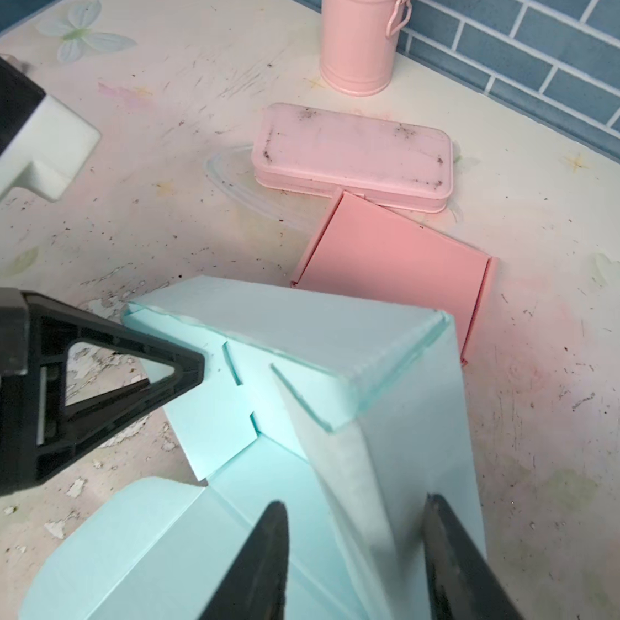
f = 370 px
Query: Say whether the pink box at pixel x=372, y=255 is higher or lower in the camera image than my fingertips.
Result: Higher
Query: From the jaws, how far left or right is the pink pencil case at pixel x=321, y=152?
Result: Left: 1.0 in
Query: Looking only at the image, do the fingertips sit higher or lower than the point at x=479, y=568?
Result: Higher
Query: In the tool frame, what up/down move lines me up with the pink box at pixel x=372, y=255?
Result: Down: 0.9 in
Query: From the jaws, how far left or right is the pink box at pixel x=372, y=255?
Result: Right: 0.9 in
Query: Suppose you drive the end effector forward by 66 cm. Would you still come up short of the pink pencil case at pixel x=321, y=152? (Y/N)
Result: N
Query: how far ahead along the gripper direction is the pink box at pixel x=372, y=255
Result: Roughly 9.5 in
